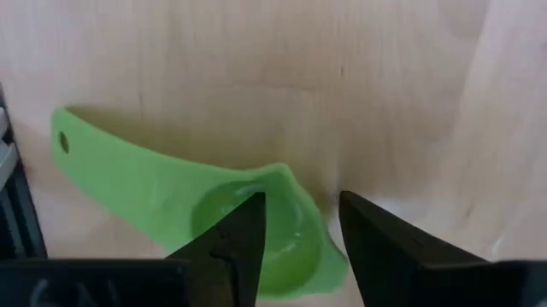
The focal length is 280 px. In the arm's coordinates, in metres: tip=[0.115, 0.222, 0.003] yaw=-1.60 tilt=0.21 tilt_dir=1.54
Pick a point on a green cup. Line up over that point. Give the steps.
Green cup: pixel (293, 241)
Going straight down, the gripper lands at: (302, 202)
Error right in the picture ≈ -0.003 m
Error up in the picture ≈ -0.019 m
Picture right, in the arm's axes = (cos(yaw), sin(yaw)) = (cos(-1.60), sin(-1.60)) = (-0.029, -1.000)
Picture up, in the arm's axes = (-sin(yaw), cos(yaw)) = (1.000, -0.029)
Move = error right × picture right + error up × picture up = -0.003 × (-0.029, -1.000) + (-0.019) × (1.000, -0.029) = (-0.019, 0.004) m
New position = tip + move = (0.115, 0.222) + (-0.019, 0.004) = (0.096, 0.226) m
Length of the move = √((-0.019)² + 0.004²) = 0.019 m
Lined up before the move (within 0.02 m)? 0.019 < 0.02, so yes
